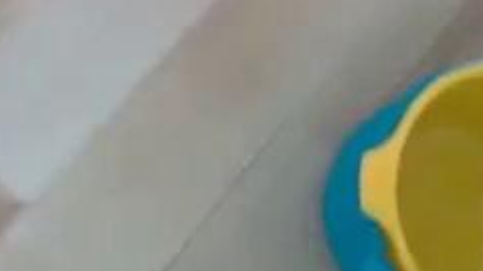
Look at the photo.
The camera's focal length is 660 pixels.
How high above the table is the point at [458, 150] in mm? 16 mm
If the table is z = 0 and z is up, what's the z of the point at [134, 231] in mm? 0 mm
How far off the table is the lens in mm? 212 mm
